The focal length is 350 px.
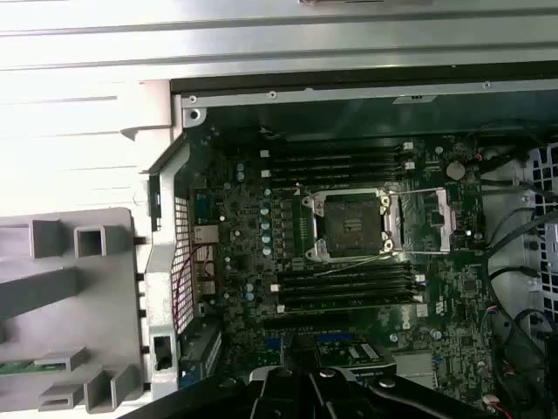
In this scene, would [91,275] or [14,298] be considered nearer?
[14,298]

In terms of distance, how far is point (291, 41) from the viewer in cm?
38.8

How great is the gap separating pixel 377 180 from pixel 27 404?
0.441m

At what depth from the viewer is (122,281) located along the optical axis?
0.372 m

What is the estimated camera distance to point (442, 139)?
370 mm

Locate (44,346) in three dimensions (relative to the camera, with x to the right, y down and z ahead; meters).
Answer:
(-0.249, 0.144, 0.367)

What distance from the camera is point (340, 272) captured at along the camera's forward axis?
361 mm

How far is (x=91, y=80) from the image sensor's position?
383 mm

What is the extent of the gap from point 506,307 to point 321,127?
28.9cm

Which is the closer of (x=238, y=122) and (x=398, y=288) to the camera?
(x=238, y=122)

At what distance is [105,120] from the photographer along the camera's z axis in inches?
15.05

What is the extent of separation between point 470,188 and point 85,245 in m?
0.404

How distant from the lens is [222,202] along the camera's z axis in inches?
14.21

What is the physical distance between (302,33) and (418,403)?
390 millimetres

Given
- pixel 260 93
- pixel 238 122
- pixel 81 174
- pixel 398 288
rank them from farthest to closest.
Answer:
pixel 81 174 → pixel 398 288 → pixel 238 122 → pixel 260 93

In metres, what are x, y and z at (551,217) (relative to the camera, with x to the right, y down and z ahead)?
(0.260, 0.005, 0.324)

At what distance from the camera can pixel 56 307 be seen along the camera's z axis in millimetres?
369

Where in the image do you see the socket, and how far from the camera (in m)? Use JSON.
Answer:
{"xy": [349, 225], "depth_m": 0.362}
